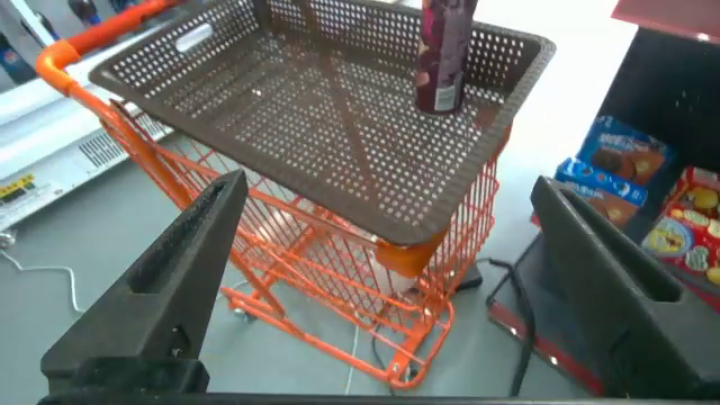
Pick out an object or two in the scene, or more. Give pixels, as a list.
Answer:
- can (443, 54)

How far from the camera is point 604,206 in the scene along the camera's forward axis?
0.650m
